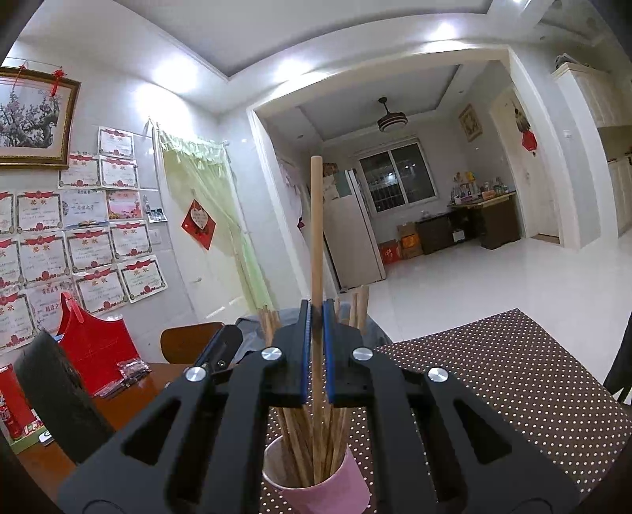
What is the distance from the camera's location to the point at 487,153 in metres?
3.154

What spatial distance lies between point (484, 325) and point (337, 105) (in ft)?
11.460

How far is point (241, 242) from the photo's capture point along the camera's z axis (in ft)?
7.145

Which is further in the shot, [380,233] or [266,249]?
[380,233]

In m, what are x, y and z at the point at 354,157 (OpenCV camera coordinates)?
(0.759, -1.712, 4.603)

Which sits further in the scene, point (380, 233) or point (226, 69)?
point (380, 233)

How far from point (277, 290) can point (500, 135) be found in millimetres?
3720

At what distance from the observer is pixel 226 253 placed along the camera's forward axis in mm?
2020

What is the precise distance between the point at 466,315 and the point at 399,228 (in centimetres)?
306.2

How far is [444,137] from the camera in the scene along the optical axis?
4.087 m

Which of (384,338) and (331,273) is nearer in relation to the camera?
(384,338)

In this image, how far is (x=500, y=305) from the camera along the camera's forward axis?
1540 millimetres

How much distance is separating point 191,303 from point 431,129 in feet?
16.253

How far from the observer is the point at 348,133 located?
14.031ft

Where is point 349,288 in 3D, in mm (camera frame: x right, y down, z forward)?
(498, 667, 3611)

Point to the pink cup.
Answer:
(332, 497)

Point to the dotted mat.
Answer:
(513, 395)

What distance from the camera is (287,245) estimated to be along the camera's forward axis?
2234mm

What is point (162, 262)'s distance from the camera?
121.0cm
